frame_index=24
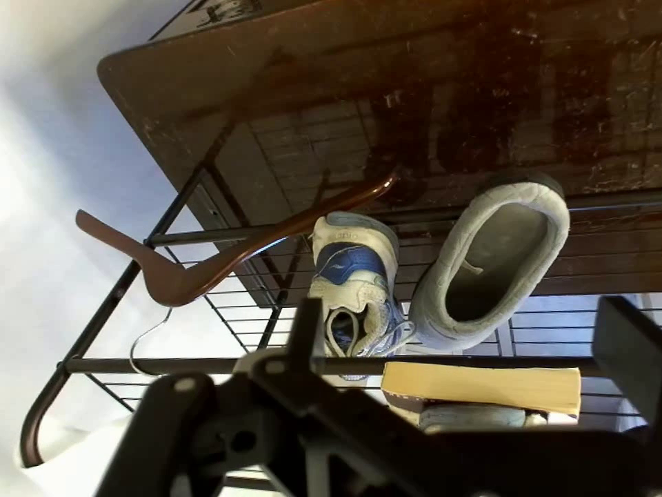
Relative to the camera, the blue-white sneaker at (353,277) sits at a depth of 46.6 cm.
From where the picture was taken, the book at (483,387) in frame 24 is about 33.0 cm away.
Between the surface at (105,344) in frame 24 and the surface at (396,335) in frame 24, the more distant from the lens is the surface at (105,344) in frame 24.
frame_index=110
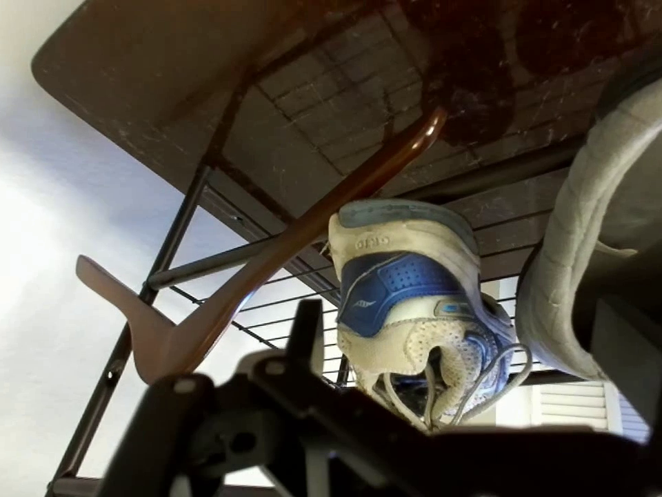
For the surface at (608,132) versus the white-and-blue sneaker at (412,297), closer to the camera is the surface at (608,132).
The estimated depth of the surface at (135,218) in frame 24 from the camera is 103.3 cm.
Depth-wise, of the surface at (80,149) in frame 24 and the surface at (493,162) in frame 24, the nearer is the surface at (493,162) in frame 24.
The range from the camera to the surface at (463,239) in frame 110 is 30.2 cm.
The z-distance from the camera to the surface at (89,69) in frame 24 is 95.2 cm.
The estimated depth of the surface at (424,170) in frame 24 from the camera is 64.4 cm.
